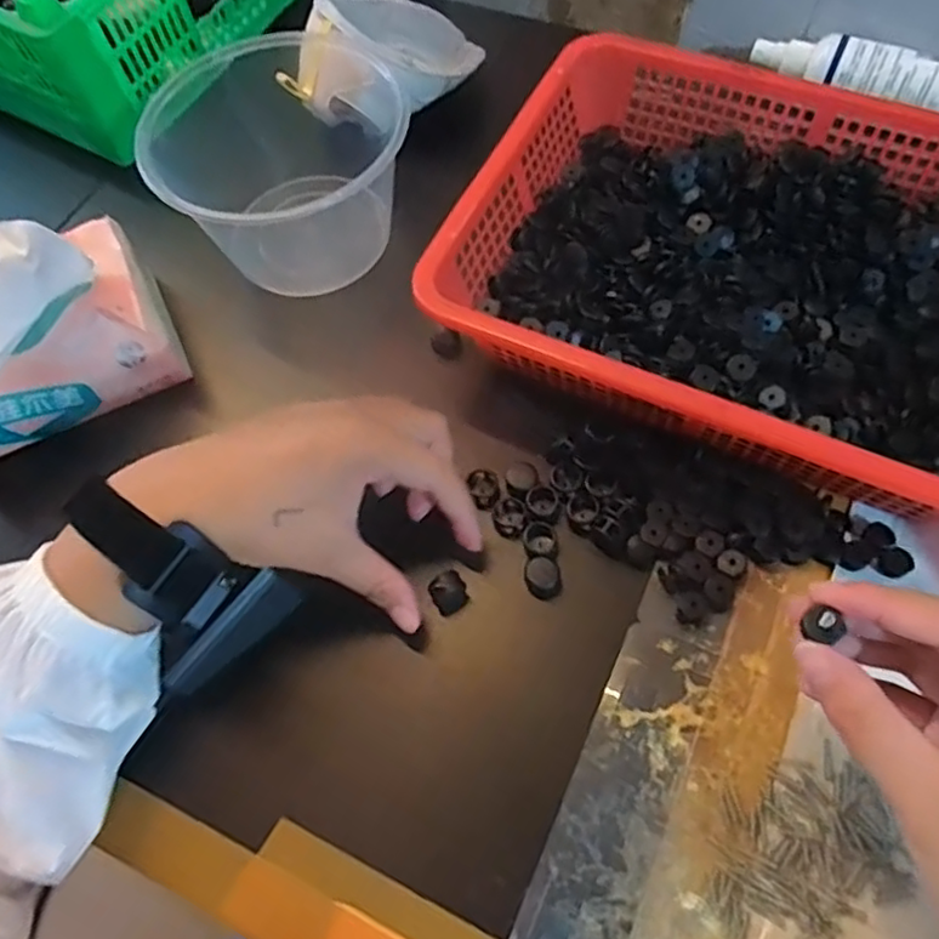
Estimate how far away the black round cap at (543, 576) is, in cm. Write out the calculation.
Opposite edges: (543, 556), (543, 601)
Actual size ≈ 2.2 cm
Size in pixels = 601 - 556 = 45 px
Focal length ≈ 740 px
Distance from the camera = focal length × actual size / size in pixels = 740 × 2.2 / 45 = 36.2 cm
